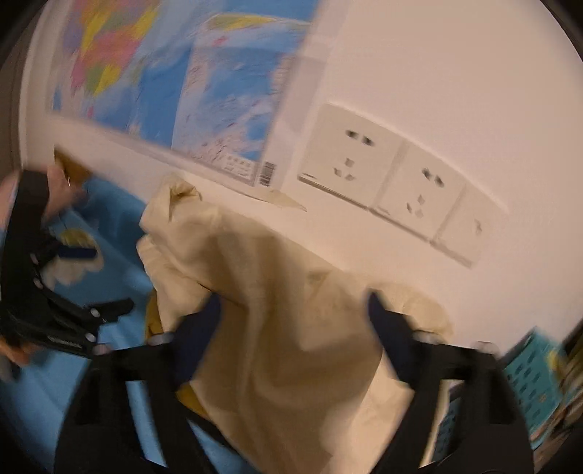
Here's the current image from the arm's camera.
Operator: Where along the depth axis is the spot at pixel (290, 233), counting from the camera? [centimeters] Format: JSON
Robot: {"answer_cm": 23.2}
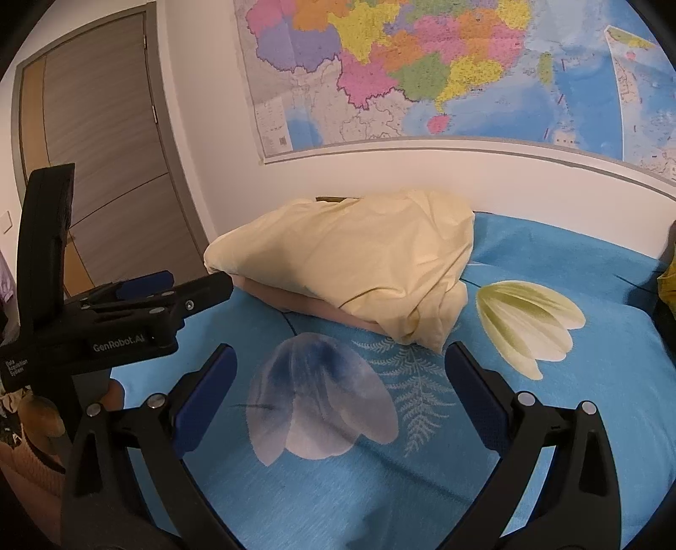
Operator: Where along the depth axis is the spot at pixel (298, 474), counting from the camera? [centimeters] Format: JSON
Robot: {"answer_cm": 15.3}
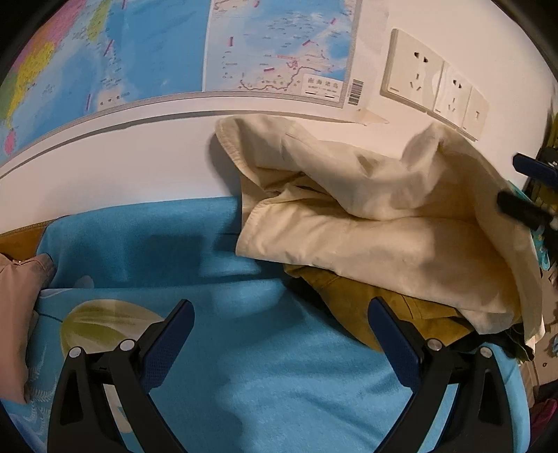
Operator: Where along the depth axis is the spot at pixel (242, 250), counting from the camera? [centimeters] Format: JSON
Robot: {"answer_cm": 17.9}
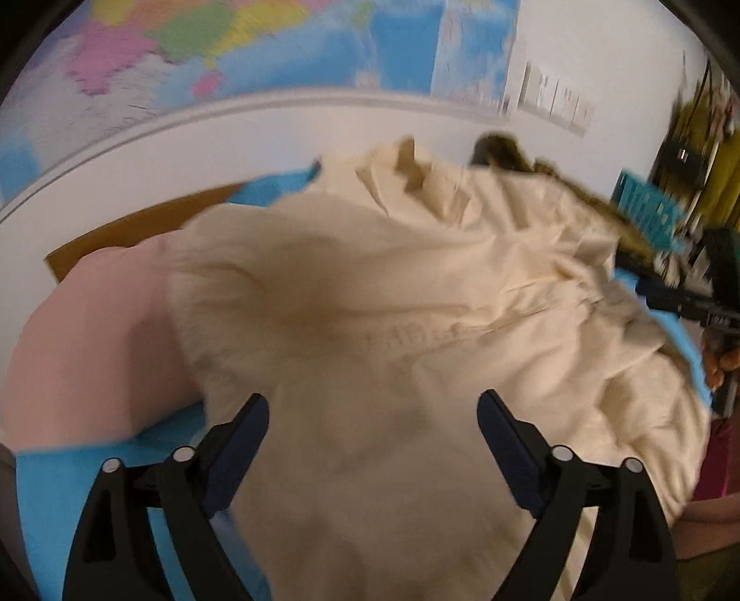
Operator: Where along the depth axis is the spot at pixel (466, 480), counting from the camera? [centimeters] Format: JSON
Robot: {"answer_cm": 13.1}
